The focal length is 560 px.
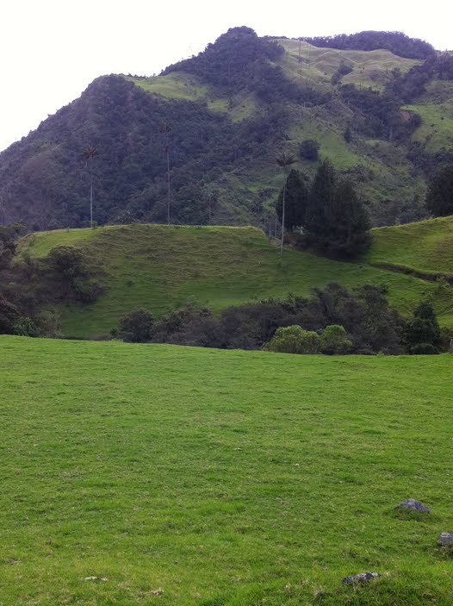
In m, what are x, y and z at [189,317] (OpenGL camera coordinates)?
(-4.78, -1.96, -70.33)

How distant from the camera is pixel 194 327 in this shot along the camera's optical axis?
65.0 metres

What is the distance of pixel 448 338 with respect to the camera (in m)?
59.9

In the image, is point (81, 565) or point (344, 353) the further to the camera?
point (344, 353)

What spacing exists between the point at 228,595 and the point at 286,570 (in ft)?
6.44

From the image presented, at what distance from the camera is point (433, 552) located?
11812 mm

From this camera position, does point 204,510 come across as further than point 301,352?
No

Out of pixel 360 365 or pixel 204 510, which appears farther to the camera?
pixel 360 365

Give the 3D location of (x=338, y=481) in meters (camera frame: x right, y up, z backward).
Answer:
(3.35, -5.38, -16.52)

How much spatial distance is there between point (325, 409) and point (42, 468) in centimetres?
1302

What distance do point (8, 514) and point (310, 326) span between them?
54.1 metres

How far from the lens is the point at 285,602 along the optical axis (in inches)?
333

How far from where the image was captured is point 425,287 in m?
77.4

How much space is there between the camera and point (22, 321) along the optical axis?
55.4 meters

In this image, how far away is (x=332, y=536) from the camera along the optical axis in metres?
12.7

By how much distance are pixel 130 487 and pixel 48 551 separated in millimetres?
4124

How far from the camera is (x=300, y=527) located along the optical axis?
13.1 meters

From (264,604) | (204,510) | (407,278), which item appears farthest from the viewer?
(407,278)

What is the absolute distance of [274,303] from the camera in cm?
7238

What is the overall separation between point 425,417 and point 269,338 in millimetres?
40172

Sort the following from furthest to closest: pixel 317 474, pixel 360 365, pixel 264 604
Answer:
pixel 360 365
pixel 317 474
pixel 264 604

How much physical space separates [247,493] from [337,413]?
9966 millimetres

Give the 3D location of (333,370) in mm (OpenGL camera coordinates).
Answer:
(6528, -4151, -33948)
